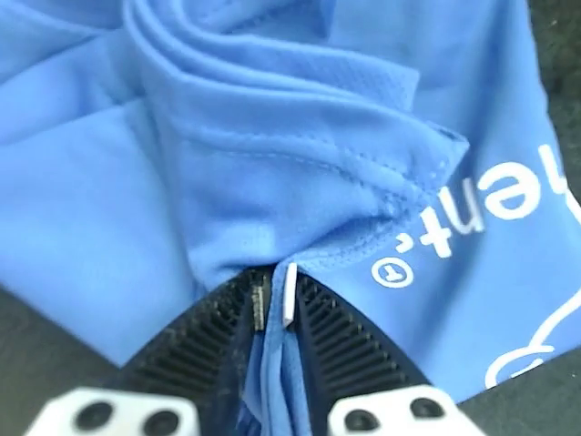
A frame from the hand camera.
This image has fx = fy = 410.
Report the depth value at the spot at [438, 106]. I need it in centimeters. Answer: The distance between the lens and the spot at [438, 106] is 12.9 centimeters.
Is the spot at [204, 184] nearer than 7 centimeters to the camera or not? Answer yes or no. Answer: No
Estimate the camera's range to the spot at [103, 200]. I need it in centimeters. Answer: The depth at the spot at [103, 200] is 14.0 centimeters.
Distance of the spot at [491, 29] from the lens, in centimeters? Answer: Seen from the camera, the spot at [491, 29] lies at a depth of 12.0 centimeters.
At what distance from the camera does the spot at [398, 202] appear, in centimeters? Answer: The depth of the spot at [398, 202] is 12.5 centimeters.
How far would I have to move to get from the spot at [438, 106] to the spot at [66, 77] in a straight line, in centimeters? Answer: From the spot at [438, 106] to the spot at [66, 77] it is 11.8 centimeters.
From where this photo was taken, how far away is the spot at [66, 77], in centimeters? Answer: The spot at [66, 77] has a depth from the camera of 13.1 centimeters.
